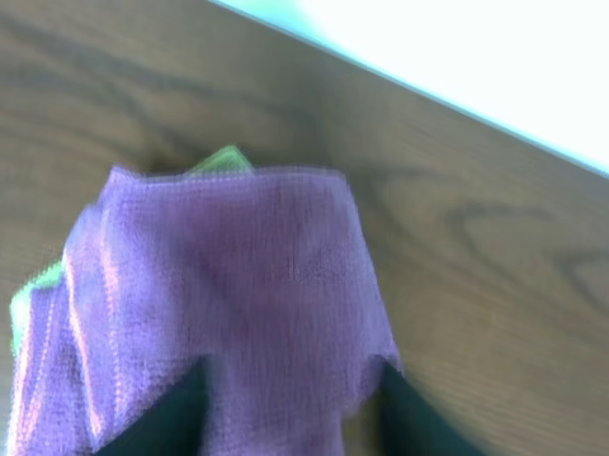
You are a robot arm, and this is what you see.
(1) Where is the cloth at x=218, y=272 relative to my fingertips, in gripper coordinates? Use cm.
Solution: The gripper should go 3.1 centimeters left, 2.7 centimeters down and 8.7 centimeters forward.
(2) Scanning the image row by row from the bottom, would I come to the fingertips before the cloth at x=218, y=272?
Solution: Yes.
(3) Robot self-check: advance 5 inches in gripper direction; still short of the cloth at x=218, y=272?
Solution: no
